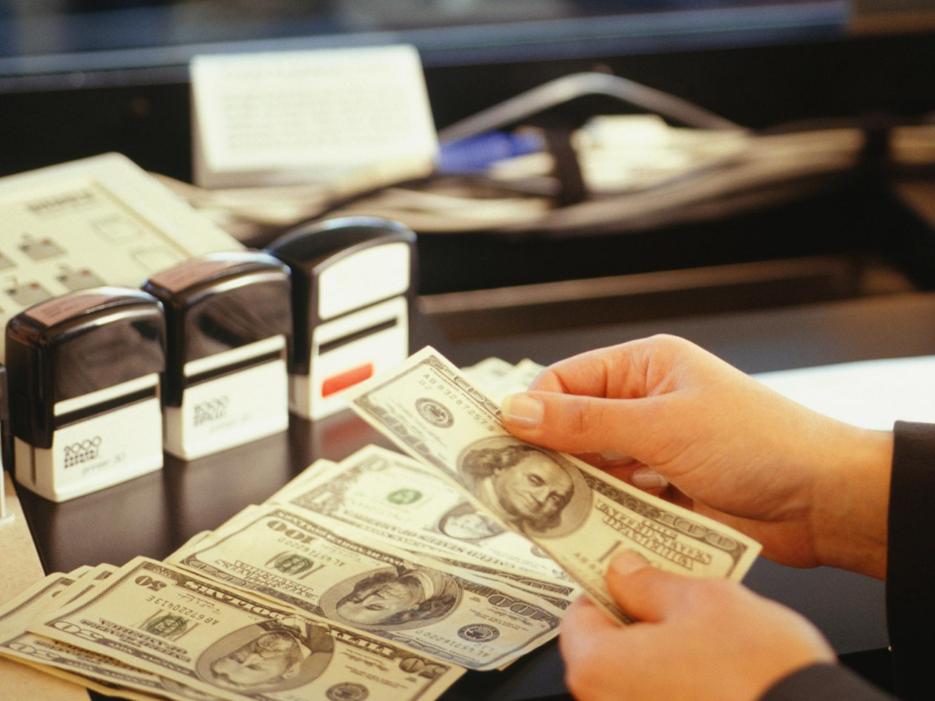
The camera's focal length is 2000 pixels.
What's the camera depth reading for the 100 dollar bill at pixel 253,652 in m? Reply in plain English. In this image, the depth of the 100 dollar bill at pixel 253,652 is roughly 0.763 m.
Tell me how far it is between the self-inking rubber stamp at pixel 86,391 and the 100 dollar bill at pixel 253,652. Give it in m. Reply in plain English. In the real scene, the self-inking rubber stamp at pixel 86,391 and the 100 dollar bill at pixel 253,652 are separated by 0.158 m, point to point.
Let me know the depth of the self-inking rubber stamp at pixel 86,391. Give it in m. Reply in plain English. The self-inking rubber stamp at pixel 86,391 appears at a camera distance of 0.845 m.
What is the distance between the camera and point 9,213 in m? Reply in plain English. The distance between the lens and point 9,213 is 0.960 m.
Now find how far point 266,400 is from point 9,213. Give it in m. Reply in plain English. The direct distance between point 9,213 and point 266,400 works out to 0.163 m.
